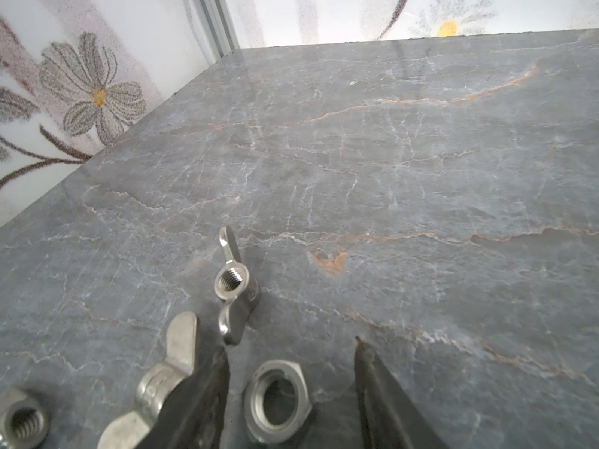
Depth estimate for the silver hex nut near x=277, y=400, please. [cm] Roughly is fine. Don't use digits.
ten centimetres
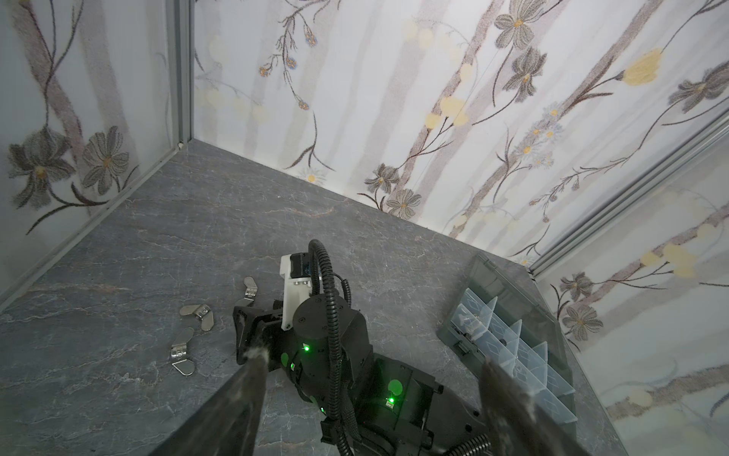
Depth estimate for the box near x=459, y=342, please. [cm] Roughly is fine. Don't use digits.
fifty-one centimetres
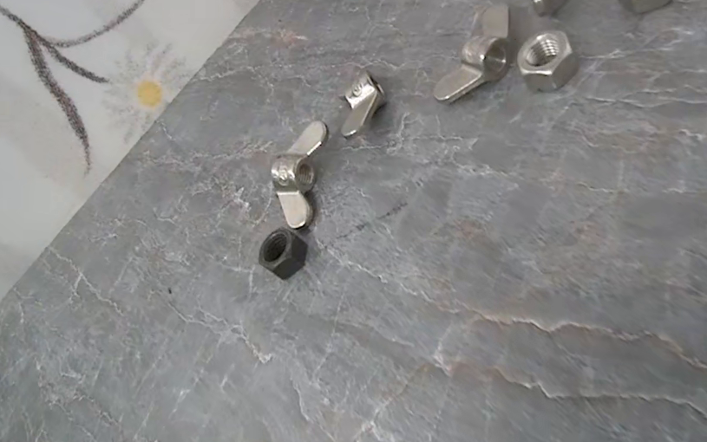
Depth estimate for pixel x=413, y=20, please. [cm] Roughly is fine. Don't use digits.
thirty-four centimetres
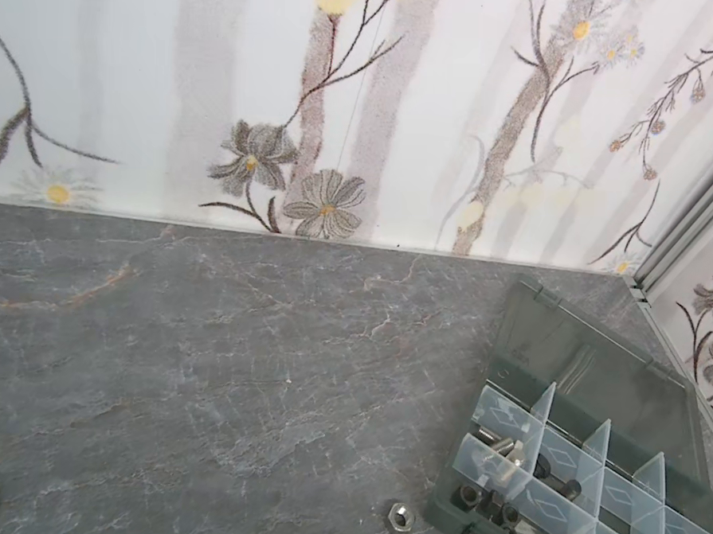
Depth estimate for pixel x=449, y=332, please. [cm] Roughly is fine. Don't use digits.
sixty-six centimetres
